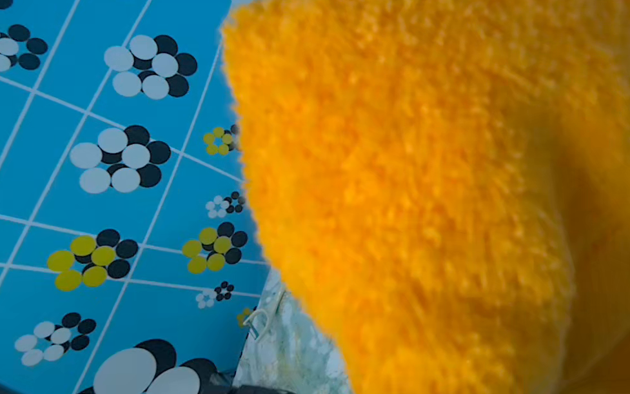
Tell me which of the surface at [379, 91] and the surface at [20, 364] sits nearer to the lens. Tell me briefly.
The surface at [379, 91], by the look of it.
Tell me which of the orange cloth near [476, 178] and the surface at [300, 327] sits nearer to the lens. Tell me briefly.
The orange cloth near [476, 178], by the look of it.
How far does the camera sit from the surface at [132, 271]? Answer in a sentence.
It's about 797 mm away.
